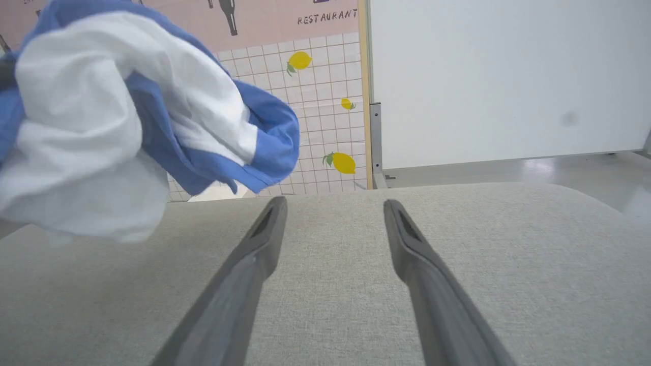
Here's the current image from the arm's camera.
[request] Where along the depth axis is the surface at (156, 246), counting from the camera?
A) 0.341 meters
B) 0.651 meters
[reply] A
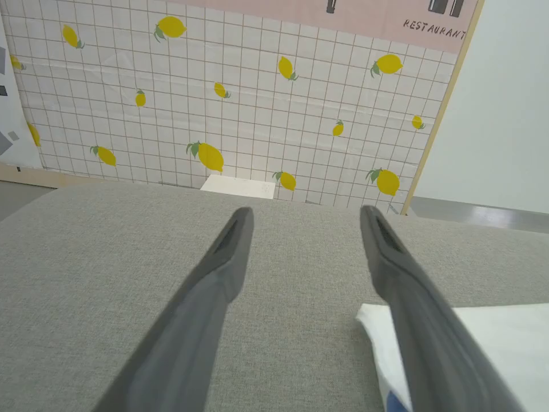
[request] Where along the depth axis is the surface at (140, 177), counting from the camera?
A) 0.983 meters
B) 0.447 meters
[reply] A
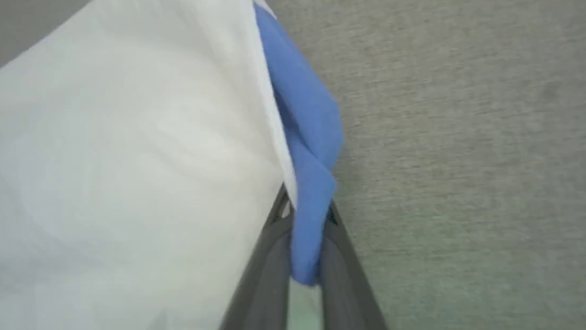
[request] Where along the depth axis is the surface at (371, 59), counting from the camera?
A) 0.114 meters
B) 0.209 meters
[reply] A
